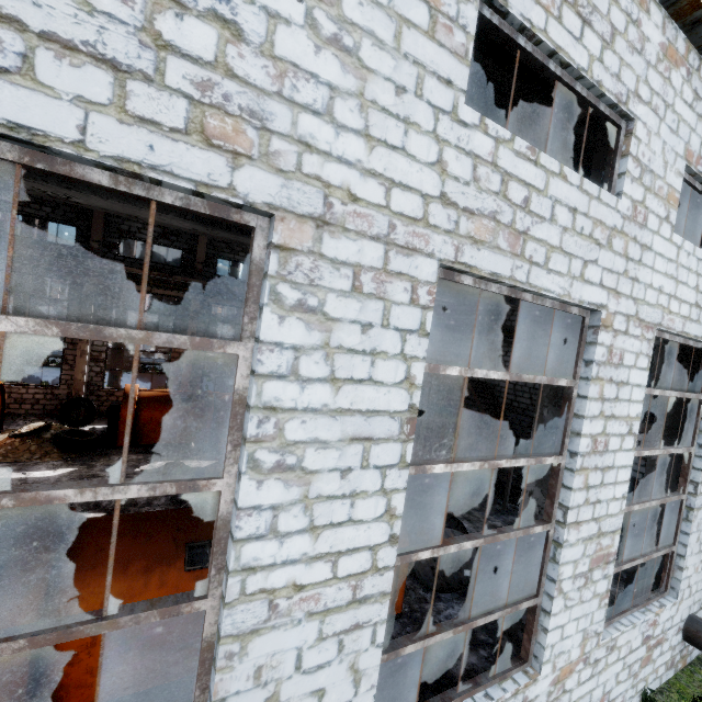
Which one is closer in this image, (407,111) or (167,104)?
(167,104)

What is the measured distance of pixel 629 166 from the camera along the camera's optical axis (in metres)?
4.66

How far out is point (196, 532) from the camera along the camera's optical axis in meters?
5.89

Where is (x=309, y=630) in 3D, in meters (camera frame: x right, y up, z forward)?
(-0.36, -2.44, 3.07)

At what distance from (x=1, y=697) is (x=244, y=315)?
5808 mm

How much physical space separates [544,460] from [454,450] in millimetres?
11478

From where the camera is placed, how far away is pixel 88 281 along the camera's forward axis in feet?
52.4

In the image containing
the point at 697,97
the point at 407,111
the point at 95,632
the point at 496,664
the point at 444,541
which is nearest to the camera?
the point at 95,632

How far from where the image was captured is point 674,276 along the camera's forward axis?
5.58 metres

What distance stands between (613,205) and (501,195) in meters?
2.13

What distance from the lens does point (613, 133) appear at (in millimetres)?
4738

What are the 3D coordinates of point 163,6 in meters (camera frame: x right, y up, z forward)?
(-1.13, 2.09, 2.12)

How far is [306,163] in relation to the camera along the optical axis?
263cm

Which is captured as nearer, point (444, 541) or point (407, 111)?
point (407, 111)

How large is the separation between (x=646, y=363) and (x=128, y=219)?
20584 mm

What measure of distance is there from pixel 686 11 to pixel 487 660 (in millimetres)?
10686

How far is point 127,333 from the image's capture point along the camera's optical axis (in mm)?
2334

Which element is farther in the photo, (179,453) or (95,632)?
(179,453)

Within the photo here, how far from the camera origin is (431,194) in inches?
126

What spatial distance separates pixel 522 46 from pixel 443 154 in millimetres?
1743

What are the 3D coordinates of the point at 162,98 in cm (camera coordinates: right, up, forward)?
(-116, 156, 217)

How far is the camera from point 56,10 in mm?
1905

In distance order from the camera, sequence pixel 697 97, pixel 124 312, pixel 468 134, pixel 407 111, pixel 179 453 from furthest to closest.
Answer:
1. pixel 124 312
2. pixel 179 453
3. pixel 697 97
4. pixel 468 134
5. pixel 407 111
